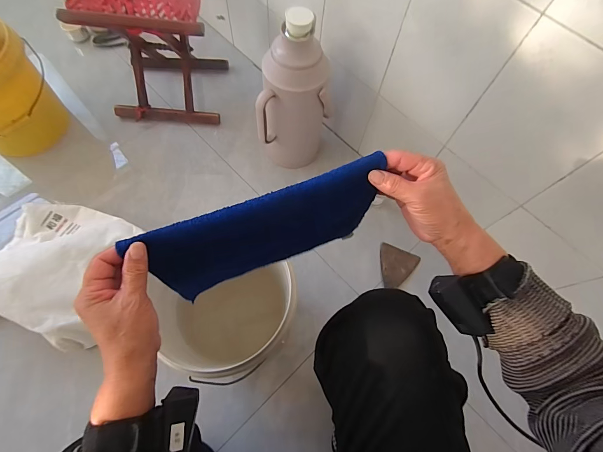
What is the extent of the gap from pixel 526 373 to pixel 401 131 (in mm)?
617

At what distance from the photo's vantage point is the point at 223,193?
0.912 metres

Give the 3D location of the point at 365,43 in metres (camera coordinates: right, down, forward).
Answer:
(0.141, -0.402, 0.710)

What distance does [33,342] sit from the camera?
2.405 ft

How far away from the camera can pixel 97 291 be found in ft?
0.978

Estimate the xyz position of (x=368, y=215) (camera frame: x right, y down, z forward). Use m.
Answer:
(0.183, -0.028, 0.877)

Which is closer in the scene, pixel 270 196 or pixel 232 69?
pixel 270 196

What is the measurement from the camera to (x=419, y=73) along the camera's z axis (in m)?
0.663

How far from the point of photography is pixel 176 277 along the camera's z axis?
387mm

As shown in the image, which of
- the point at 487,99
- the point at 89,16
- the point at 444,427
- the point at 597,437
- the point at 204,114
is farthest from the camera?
the point at 204,114

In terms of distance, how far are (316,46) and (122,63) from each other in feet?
2.531

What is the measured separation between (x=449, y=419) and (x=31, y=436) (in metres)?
0.845

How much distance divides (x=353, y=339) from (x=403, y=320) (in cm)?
6.5

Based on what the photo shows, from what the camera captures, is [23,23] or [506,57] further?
[23,23]

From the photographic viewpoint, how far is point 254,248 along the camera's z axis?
1.334 feet

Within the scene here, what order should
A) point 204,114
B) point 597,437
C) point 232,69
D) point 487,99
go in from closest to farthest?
point 597,437 < point 487,99 < point 204,114 < point 232,69

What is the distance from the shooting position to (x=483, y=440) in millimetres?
747

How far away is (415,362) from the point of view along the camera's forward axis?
367mm

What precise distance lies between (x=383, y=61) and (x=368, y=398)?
66.2 cm

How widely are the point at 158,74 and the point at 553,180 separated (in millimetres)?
1124

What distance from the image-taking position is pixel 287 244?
417 millimetres

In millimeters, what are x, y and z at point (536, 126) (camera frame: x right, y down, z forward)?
(407, -172, 560)

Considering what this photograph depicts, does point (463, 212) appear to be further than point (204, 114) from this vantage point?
No
